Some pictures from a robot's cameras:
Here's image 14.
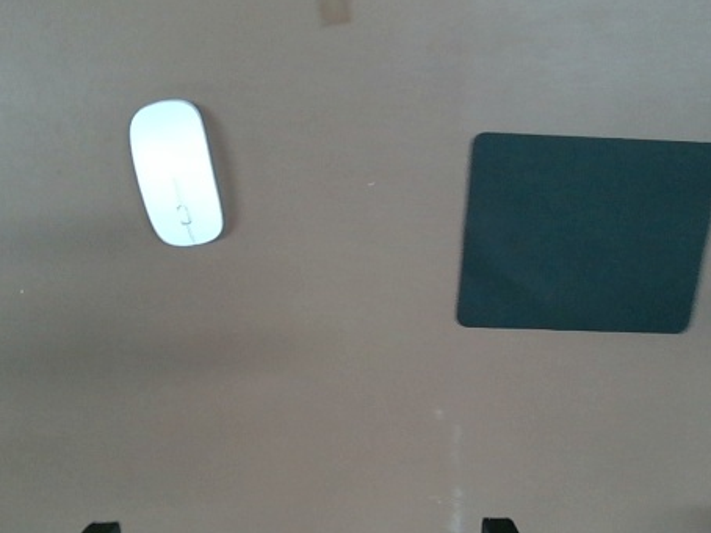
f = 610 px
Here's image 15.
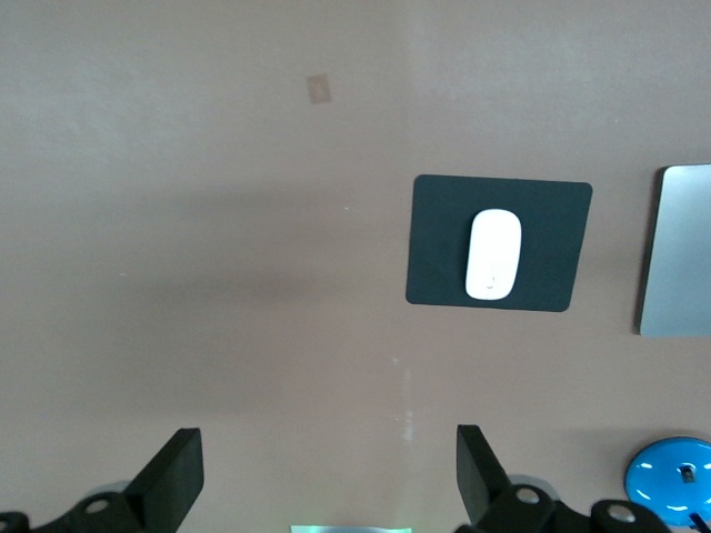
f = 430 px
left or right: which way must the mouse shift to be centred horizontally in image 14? Right
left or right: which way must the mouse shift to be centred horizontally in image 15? Left
